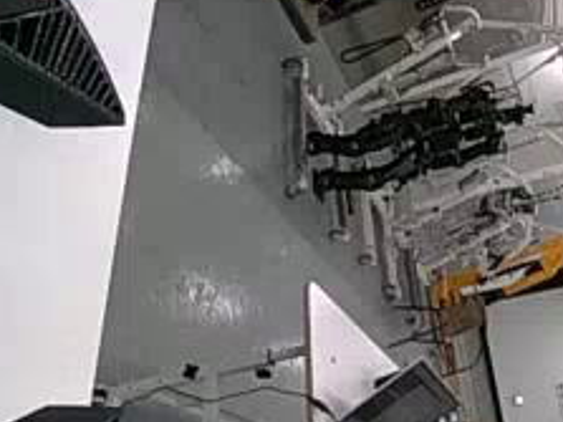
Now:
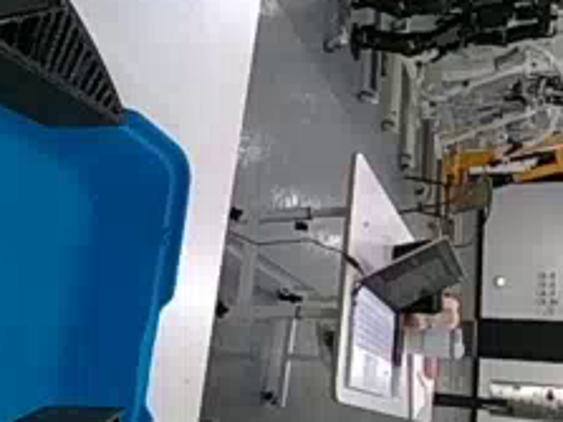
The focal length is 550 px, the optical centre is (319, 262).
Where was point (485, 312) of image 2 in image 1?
out of view
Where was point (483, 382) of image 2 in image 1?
out of view
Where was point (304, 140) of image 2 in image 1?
[277, 285]
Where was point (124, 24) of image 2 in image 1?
out of view
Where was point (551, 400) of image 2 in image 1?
out of view
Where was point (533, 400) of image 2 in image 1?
out of view
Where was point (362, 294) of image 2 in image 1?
out of view
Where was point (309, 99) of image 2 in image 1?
[276, 245]
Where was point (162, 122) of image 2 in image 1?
out of view
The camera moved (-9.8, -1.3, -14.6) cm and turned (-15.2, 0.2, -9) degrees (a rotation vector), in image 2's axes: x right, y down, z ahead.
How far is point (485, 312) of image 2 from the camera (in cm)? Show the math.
Match in image 1: out of view, so can't triangulate
Estimated depth ≈ 903.7 cm
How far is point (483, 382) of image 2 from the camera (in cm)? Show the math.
Match in image 1: out of view, so can't triangulate
Estimated depth ≈ 903.4 cm
